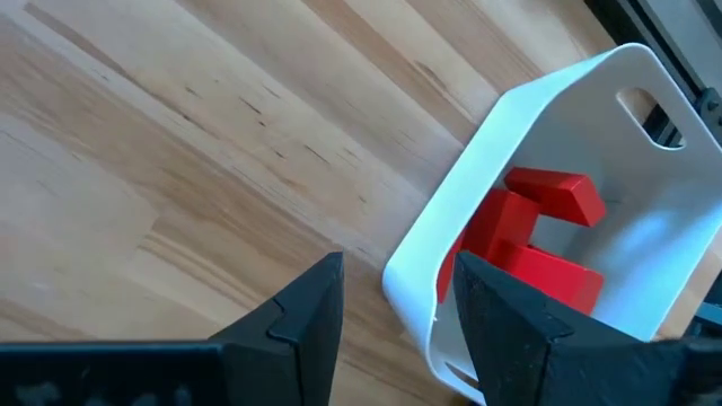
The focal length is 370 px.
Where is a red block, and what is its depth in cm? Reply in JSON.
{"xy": [562, 191], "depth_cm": 21.6}
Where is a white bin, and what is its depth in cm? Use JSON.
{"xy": [560, 125], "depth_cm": 27.0}
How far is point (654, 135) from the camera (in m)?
0.296
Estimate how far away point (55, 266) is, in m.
0.184
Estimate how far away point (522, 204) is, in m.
0.235
